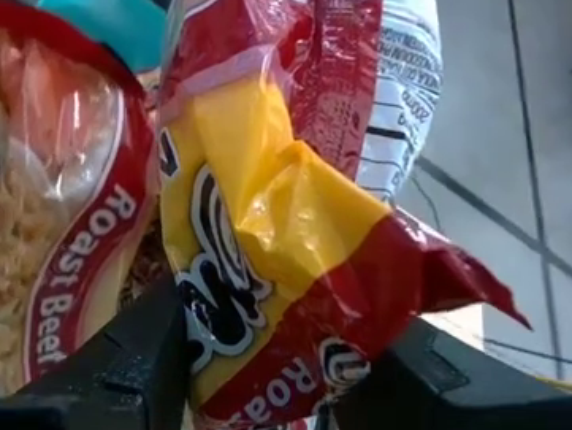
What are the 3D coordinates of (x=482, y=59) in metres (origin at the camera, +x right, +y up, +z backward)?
(1.009, 0.809, -2.824)

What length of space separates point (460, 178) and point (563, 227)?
0.869 meters

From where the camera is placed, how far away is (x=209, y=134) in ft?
0.251

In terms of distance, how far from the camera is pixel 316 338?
7.3 cm

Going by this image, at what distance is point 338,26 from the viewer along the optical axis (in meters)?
0.092

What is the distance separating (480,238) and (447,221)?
0.714ft

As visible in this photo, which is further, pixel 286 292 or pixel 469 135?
pixel 469 135

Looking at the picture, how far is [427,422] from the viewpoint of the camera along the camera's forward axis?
6.8 centimetres

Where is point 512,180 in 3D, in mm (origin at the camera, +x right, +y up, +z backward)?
(1058, 167, -2594)

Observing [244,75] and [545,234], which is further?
[545,234]

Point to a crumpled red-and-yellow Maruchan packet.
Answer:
(284, 226)

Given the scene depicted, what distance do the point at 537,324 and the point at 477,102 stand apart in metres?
1.053

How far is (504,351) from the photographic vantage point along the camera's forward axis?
2.069 meters

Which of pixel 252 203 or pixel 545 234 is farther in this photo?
pixel 545 234

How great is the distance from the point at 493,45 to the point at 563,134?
0.712 m

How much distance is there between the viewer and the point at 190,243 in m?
0.080

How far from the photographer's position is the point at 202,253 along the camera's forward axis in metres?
0.079

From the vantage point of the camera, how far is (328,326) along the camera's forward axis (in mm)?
71
